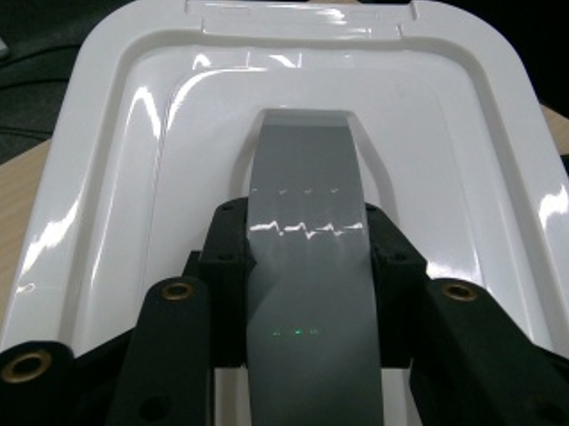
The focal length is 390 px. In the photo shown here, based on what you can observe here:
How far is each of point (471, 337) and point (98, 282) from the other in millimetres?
83

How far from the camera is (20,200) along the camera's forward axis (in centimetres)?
36.8

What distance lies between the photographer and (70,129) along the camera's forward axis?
10.9 centimetres

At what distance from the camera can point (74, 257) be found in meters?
0.09

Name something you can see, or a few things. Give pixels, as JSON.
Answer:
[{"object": "grey handle", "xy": [309, 220]}]

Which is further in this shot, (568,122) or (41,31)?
(41,31)

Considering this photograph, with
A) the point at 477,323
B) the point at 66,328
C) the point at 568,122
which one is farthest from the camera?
the point at 568,122

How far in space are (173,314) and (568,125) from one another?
1.886 feet

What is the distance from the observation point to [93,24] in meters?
1.54

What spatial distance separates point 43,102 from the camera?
1.29m

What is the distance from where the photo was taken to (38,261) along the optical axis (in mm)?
90

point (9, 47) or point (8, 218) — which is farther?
point (9, 47)

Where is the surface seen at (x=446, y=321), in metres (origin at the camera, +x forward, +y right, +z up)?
(0.065, 0.026, -0.018)

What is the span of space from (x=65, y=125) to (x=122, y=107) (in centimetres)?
2.2

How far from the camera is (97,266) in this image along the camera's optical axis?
9.6 centimetres

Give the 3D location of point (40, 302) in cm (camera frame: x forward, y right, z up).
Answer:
(8.6, -5.7, -2.1)

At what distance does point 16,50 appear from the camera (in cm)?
142.3
